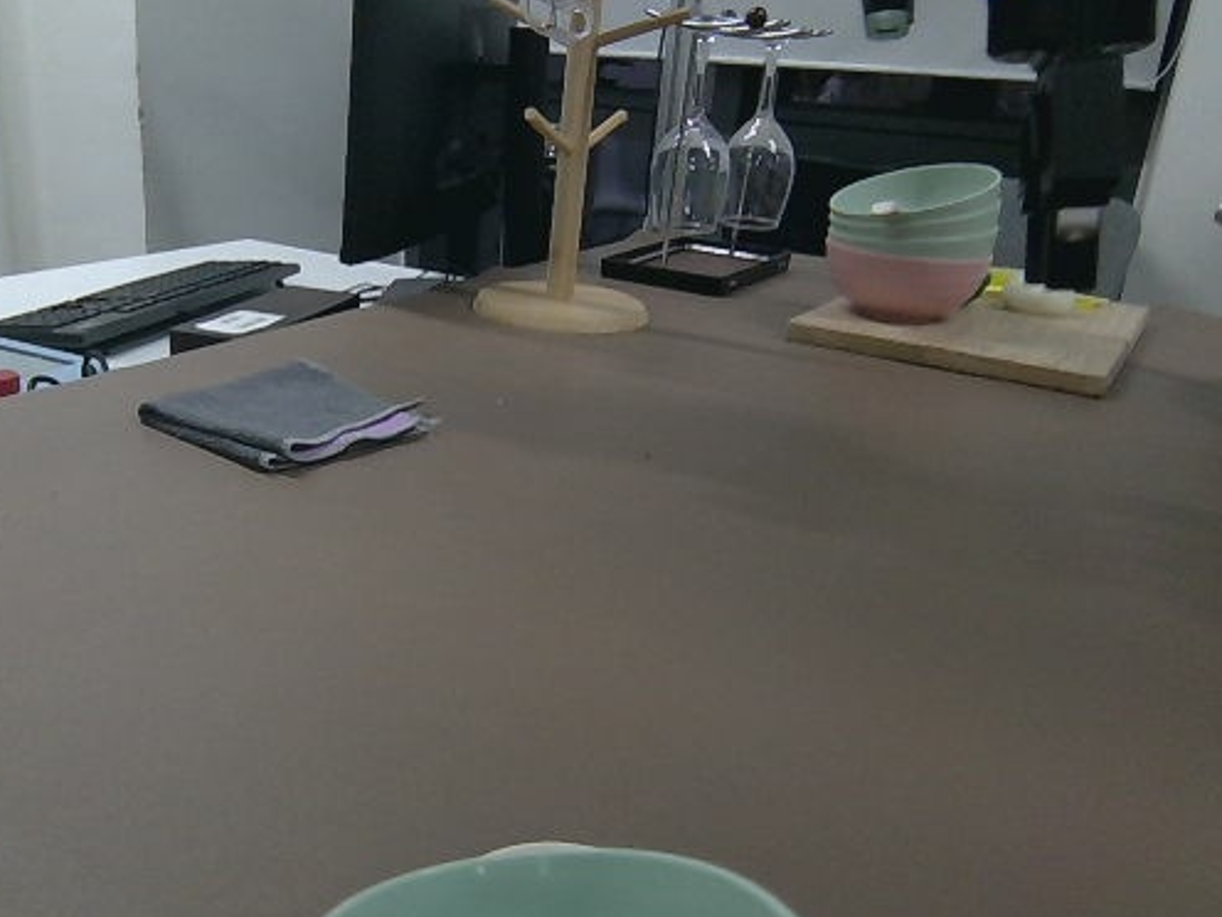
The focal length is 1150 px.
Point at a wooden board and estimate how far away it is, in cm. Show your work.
Position in the image: (1075, 353)
Edges: (799, 342), (1131, 349)
Span in pixels = sqrt((1131 - 799)**2 + (349 - 342)**2) = 332 px
Real span ~ 25.6 cm
Depth = focal length * real span / span in pixels = 1150 * 25.6 / 332 = 88.7 cm
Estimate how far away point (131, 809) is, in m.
0.336
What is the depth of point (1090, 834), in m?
0.351
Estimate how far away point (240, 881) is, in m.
0.311
